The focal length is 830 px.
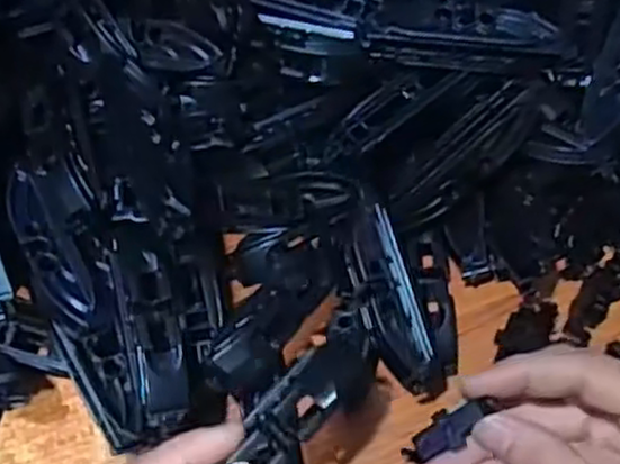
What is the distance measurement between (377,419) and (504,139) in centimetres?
12.0

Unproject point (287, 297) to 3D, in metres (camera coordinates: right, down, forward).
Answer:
(-0.009, 0.025, 0.313)

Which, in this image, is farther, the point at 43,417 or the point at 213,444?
the point at 43,417

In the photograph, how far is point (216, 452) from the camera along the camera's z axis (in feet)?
0.841

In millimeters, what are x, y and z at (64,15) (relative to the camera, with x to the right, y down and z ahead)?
(-94, -83, 326)

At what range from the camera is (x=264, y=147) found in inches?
13.41

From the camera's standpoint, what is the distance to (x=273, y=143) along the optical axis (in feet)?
1.119

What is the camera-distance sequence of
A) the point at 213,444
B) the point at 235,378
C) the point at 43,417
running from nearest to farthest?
the point at 213,444
the point at 235,378
the point at 43,417

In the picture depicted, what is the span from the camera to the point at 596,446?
283mm

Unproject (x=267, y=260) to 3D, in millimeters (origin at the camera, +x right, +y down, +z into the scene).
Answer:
(-18, 12, 339)

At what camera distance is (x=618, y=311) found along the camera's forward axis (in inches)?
13.48

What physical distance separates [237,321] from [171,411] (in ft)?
0.143

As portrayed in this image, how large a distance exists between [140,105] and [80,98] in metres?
0.040

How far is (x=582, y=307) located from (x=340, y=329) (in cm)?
9.7

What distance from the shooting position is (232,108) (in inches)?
13.71

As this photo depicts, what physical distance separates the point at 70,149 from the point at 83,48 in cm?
4.0

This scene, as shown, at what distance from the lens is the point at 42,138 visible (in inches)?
12.53

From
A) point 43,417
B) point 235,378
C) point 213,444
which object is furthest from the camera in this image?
point 43,417

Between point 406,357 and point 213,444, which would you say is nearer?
point 213,444

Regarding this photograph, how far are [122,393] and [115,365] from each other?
0.012m

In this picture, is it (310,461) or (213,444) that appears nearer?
(213,444)

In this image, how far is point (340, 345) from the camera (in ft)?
1.073

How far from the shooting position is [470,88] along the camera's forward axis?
33.9 cm
